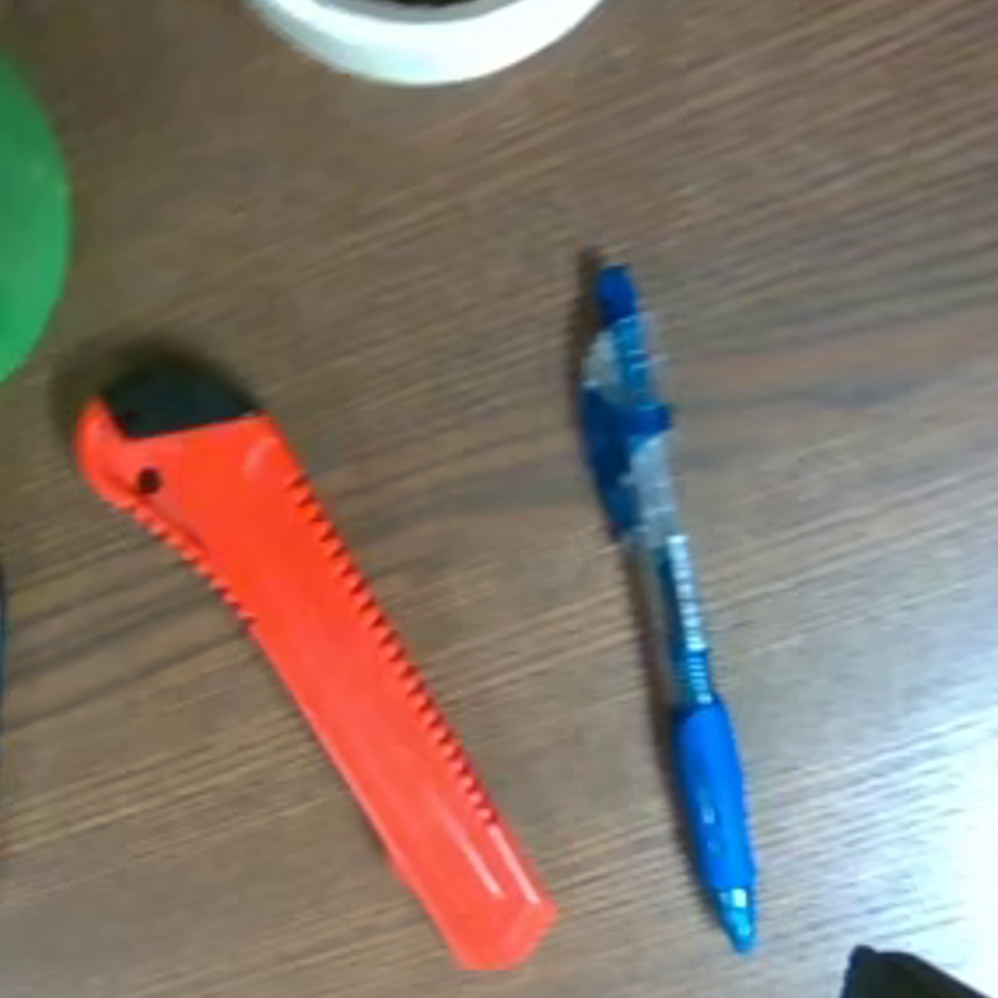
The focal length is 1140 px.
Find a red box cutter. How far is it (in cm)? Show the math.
Pixel: (183, 449)
Opposite edges: (126, 379), (546, 926)
Apparent span = √((546 − 126)² + (926 − 379)²) = 690 px
Real span ≈ 14.4 cm
Distance from the camera = focal length × real span / apparent span = 1140 × 14.4 / 690 = 23.8 cm
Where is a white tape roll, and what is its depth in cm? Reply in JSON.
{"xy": [393, 43], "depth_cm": 20.1}
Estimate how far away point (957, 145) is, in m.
0.214
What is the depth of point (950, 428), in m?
0.224
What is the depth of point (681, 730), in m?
0.232
